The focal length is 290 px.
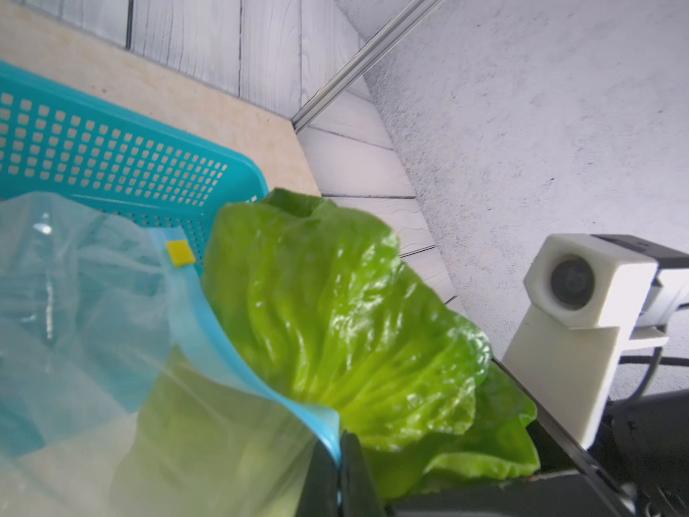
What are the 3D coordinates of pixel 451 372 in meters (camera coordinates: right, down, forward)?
(0.039, 0.040, 0.108)

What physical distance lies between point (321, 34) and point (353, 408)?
70.3cm

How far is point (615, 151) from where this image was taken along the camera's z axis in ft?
1.844

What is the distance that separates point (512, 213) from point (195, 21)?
677mm

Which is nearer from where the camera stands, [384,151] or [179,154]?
[179,154]

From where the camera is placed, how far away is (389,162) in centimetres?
72.9

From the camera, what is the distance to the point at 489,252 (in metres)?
0.676

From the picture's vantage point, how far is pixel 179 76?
1.612 feet

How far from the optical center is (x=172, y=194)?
1.202 ft

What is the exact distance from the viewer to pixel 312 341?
96 millimetres

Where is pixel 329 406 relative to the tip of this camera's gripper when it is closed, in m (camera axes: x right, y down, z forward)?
(0.000, -0.009, 0.002)

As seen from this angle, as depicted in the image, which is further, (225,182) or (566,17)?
(566,17)

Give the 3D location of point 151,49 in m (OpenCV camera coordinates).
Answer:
(-0.311, -0.312, 0.462)

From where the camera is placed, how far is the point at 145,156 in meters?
0.307

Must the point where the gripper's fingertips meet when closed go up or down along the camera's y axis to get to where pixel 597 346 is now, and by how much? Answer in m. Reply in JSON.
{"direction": "up", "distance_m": 0.022}

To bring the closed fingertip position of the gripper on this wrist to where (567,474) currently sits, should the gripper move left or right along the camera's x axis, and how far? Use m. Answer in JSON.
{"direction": "right", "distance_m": 0.089}

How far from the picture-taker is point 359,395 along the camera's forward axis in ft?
0.322

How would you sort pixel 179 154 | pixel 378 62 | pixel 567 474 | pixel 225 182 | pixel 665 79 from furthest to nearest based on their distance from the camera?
pixel 378 62 > pixel 665 79 > pixel 225 182 > pixel 179 154 > pixel 567 474

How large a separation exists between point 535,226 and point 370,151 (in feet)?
1.297

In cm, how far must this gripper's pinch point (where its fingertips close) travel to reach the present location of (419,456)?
3.7

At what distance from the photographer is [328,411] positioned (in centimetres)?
8.9

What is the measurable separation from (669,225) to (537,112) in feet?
0.967

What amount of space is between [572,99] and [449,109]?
216mm

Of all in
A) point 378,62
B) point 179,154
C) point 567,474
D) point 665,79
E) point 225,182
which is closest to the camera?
point 567,474

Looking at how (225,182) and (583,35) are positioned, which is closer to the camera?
(225,182)

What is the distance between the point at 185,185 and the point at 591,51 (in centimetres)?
71.9

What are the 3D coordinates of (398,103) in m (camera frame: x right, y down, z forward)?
(0.128, -0.344, 0.716)
